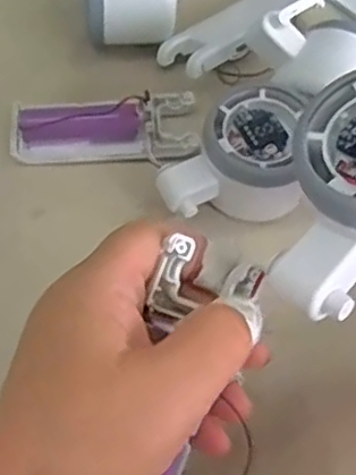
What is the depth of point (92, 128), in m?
0.412
